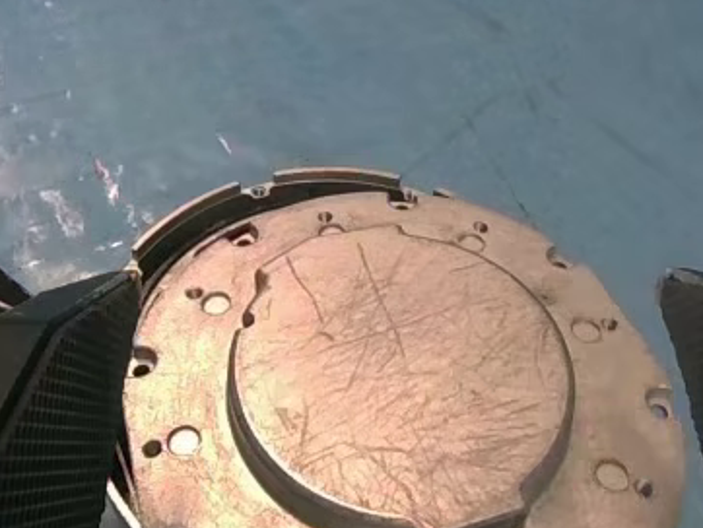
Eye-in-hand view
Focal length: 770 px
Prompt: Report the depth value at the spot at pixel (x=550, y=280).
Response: 0.141 m from the camera.

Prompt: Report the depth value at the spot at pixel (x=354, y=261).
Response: 0.135 m from the camera.

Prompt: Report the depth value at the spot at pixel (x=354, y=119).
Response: 0.231 m from the camera.

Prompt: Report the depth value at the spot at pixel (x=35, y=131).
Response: 0.219 m from the camera.

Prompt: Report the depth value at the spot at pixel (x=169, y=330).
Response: 0.132 m from the camera.

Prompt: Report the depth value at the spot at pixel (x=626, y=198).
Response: 0.217 m from the camera.

